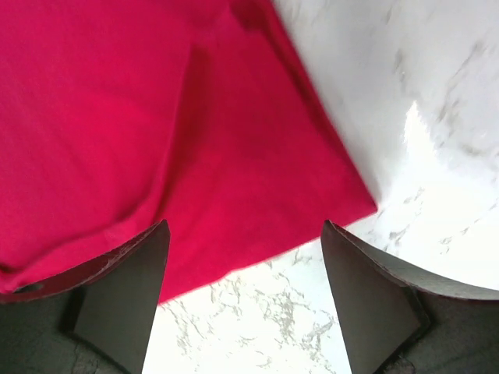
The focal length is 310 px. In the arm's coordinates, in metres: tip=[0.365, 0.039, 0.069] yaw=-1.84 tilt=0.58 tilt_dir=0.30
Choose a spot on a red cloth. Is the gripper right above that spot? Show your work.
Red cloth: pixel (150, 111)
Spot straight below the gripper: (272, 189)
Offset right in the image ≈ -0.085 m
Offset up in the image ≈ 0.046 m
Image right, in the arm's axes = (cos(yaw), sin(yaw)) = (cos(-1.84), sin(-1.84)) = (-0.266, -0.964)
Image up, in the arm's axes = (-sin(yaw), cos(yaw)) = (0.964, -0.266)
Move = offset right × image right + offset up × image up = -0.085 × (-0.266, -0.964) + 0.046 × (0.964, -0.266) = (0.067, 0.070) m
Goal = tip + move = (0.365, 0.039) + (0.067, 0.070) = (0.432, 0.109) m
Length of the move = √(0.067² + 0.070²) = 0.097 m
Lined up (within 0.02 m)? 0.097 ≥ 0.02, so no
